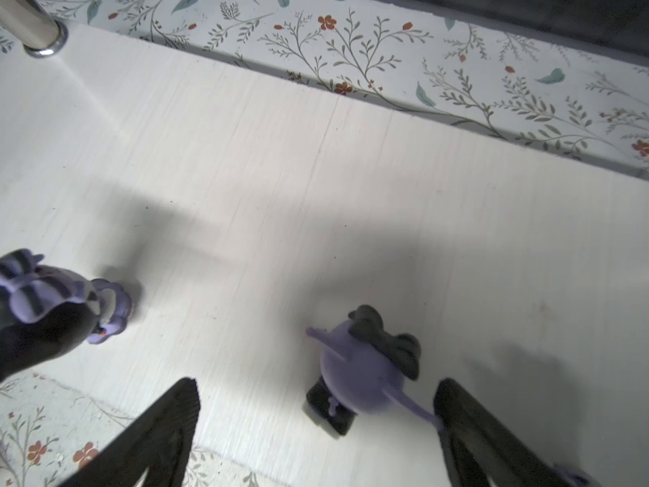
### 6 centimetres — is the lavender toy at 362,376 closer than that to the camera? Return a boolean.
false

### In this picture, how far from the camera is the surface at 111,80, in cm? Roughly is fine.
18 centimetres

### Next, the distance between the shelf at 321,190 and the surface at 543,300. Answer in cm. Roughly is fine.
13 centimetres

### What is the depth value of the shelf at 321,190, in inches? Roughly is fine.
6 inches

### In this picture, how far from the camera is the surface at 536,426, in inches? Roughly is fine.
5 inches

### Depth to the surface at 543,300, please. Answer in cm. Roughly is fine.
14 centimetres

